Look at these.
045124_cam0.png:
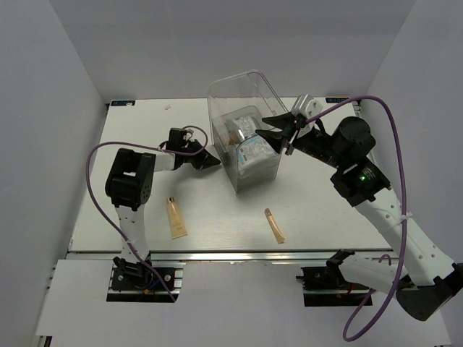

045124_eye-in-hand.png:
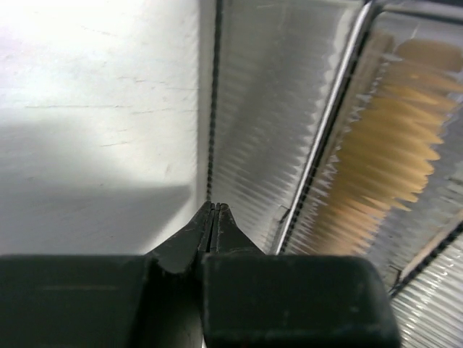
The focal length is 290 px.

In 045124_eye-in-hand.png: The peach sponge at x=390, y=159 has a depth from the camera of 99 mm.
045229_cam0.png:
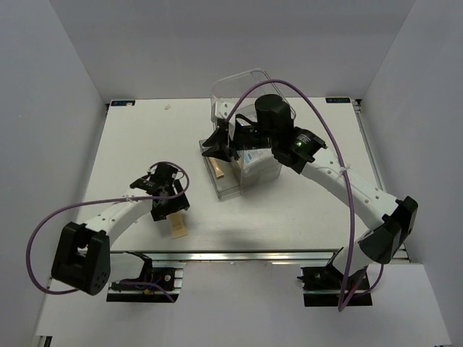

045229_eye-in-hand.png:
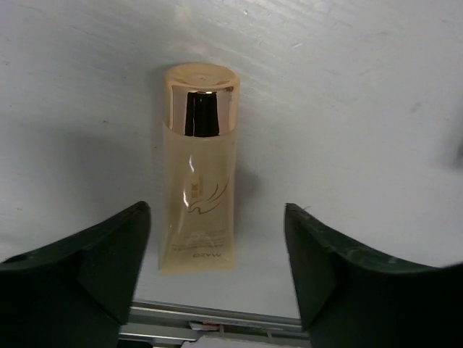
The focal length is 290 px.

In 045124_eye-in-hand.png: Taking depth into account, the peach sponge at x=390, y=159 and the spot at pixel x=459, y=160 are 19 mm apart.
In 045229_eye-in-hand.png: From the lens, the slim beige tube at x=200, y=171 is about 133 mm away.
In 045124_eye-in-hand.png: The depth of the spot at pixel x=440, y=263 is 107 mm.
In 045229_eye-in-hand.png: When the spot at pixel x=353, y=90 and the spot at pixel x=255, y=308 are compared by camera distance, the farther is the spot at pixel x=255, y=308.
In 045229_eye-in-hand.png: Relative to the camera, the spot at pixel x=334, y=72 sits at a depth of 144 mm.
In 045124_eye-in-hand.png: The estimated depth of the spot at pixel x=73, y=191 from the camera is 95 mm.
